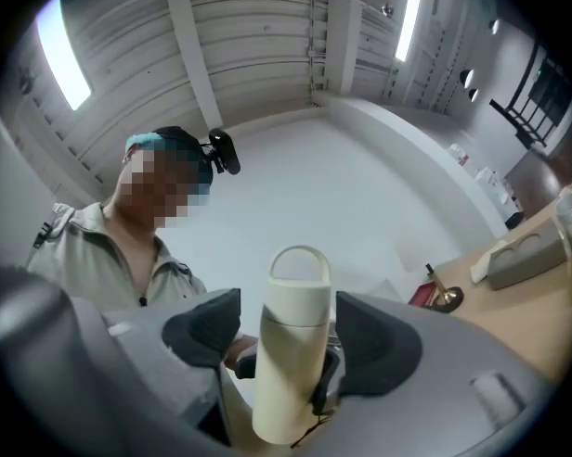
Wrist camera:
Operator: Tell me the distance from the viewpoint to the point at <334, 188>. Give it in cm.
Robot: 85.9
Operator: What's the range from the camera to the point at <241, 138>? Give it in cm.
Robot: 121.1
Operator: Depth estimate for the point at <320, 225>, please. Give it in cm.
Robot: 74.6
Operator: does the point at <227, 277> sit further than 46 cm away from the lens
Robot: yes
